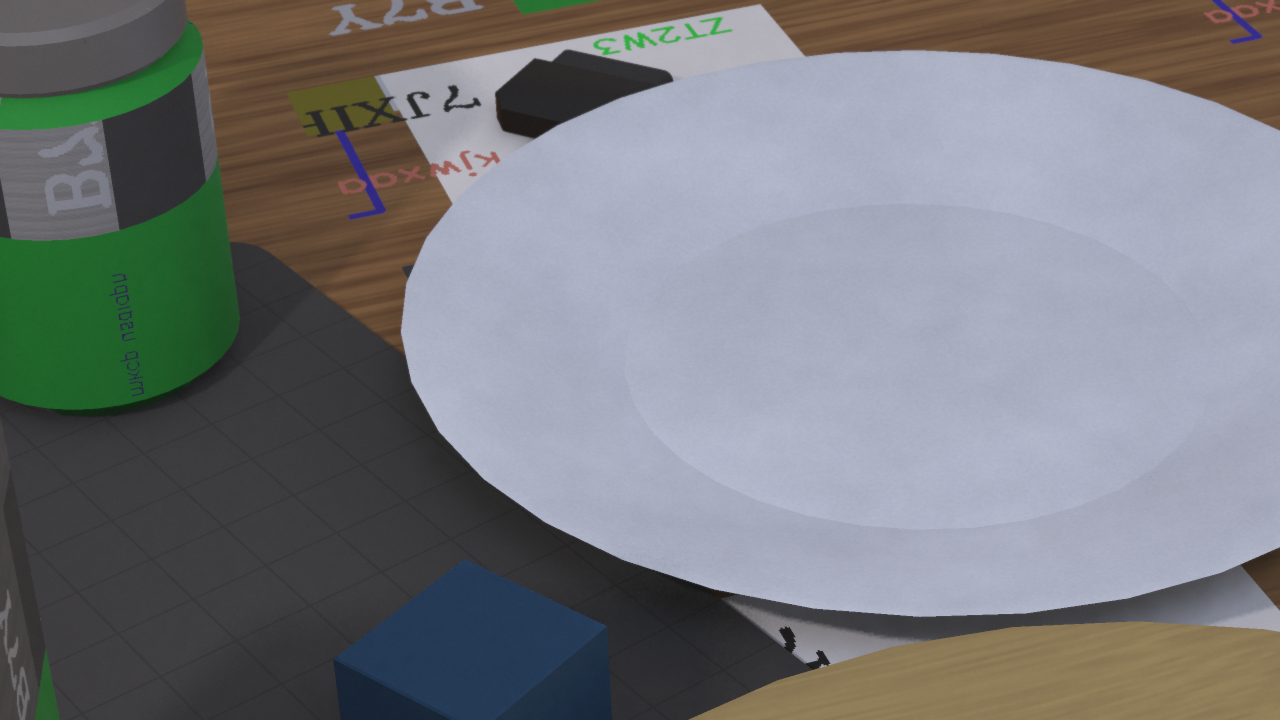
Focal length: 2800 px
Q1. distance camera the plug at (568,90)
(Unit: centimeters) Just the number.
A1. 72.9

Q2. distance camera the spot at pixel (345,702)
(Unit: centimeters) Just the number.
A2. 50.8

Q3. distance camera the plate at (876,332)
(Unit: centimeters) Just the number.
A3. 63.9

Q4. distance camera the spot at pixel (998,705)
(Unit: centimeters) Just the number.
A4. 51.0

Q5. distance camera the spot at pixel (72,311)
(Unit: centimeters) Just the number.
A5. 60.2

